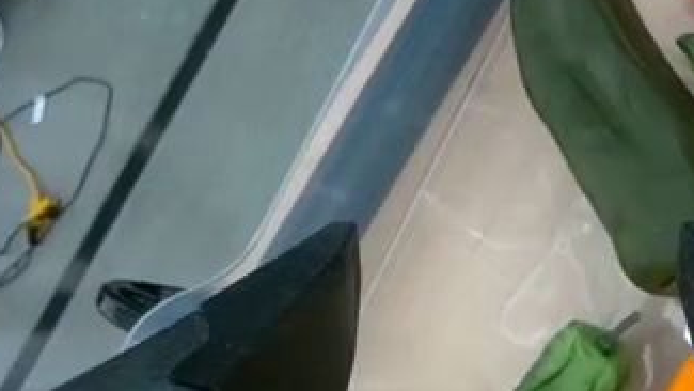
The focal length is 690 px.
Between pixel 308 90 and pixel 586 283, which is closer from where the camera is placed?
pixel 586 283

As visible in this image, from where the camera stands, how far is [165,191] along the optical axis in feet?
5.662

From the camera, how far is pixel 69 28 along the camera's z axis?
2152 millimetres

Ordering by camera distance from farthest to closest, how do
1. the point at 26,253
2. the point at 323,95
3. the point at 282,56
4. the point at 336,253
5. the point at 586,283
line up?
1. the point at 26,253
2. the point at 282,56
3. the point at 323,95
4. the point at 586,283
5. the point at 336,253

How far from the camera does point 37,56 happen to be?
87.30 inches

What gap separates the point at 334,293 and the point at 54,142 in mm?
2134

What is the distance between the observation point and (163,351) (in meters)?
0.071

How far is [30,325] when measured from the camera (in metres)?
1.938

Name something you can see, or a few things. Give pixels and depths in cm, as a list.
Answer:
- dark green vegetable (607, 131): 17.5 cm

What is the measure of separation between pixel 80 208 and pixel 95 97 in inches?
12.13

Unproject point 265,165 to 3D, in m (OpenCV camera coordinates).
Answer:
(-0.169, -0.067, 1.539)

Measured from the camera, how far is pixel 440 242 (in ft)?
0.784

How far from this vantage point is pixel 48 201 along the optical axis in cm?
198.5

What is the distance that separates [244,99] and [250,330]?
158.3cm

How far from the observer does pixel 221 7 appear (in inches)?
68.98

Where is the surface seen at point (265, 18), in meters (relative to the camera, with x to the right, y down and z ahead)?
(-0.187, -0.417, 1.644)

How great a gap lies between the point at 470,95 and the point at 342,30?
1.277 metres

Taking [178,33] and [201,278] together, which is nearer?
[201,278]
